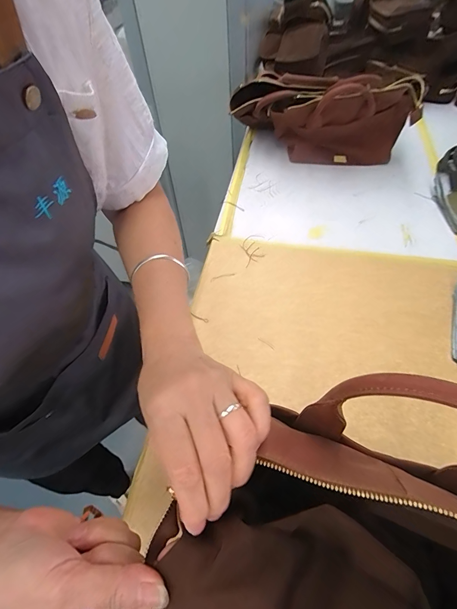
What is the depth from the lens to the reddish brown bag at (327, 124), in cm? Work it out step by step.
Opposite edges: (231, 115), (422, 113)
Physical size parallel to the image plane ≈ 43.1 cm
Apparent size = √((422 - 231)² + (115 - 113)²) = 191 px
Focal length ≈ 320 px
Distance from the camera = focal length · physical size / apparent size = 320 · 43.1 / 191 = 72.2 cm
